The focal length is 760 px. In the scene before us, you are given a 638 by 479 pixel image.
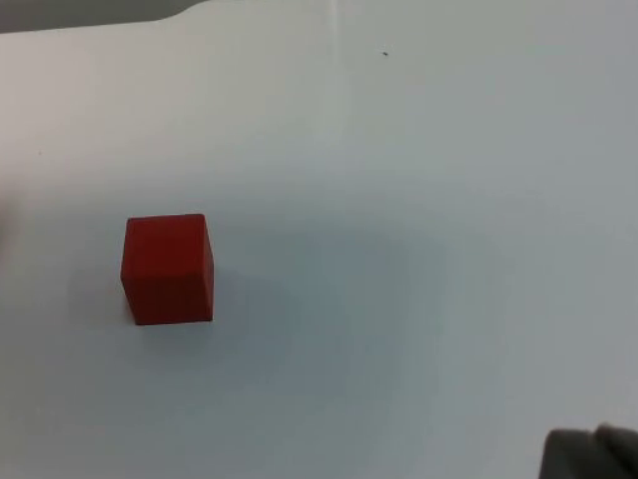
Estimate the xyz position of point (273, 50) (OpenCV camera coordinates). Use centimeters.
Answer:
(-4.1, -17.0, 69.7)

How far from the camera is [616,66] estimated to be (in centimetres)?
66.0

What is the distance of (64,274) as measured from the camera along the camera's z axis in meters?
0.514

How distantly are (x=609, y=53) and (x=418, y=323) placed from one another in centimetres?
34.5

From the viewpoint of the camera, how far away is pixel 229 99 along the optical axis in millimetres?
648

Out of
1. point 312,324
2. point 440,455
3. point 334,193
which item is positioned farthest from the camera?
point 334,193

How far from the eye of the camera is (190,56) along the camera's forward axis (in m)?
0.694

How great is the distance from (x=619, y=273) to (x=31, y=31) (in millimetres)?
564

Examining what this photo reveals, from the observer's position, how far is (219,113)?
2.082 ft

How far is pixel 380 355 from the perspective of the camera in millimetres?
459

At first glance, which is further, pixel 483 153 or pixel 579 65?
pixel 579 65

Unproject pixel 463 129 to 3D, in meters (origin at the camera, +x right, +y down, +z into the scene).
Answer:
(0.113, -0.086, 0.608)

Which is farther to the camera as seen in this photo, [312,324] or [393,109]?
[393,109]

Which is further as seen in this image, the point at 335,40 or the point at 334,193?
the point at 335,40

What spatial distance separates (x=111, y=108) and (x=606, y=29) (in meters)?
0.439

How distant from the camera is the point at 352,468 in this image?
0.406 metres

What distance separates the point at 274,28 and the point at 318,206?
0.811ft

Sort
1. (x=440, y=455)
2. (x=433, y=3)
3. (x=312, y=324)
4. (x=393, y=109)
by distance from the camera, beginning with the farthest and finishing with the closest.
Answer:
1. (x=433, y=3)
2. (x=393, y=109)
3. (x=312, y=324)
4. (x=440, y=455)

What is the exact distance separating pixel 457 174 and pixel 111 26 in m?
0.372

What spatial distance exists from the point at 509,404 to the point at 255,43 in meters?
0.421

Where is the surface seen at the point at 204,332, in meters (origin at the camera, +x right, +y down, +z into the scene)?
(-0.072, 0.058, 0.476)

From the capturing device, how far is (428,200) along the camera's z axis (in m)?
0.553

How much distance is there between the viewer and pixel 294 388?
444 millimetres
